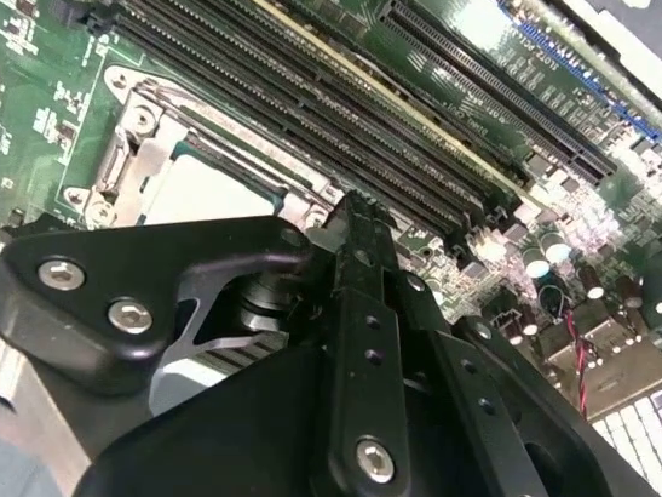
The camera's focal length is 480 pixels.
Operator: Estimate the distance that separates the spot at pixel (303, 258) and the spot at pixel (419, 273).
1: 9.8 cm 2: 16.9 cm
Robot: 1
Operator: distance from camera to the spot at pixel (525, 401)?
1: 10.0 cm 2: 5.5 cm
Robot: 1
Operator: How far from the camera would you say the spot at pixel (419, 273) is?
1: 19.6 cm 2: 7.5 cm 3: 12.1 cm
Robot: 1
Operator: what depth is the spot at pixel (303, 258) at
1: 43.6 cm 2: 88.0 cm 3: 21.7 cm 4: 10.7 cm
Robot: 4
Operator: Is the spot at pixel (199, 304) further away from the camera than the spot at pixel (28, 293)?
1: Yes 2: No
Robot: 1
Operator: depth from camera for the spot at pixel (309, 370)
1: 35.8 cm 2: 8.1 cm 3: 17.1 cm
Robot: 2
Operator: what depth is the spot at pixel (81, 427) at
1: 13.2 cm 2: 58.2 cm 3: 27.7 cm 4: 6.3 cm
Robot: 4
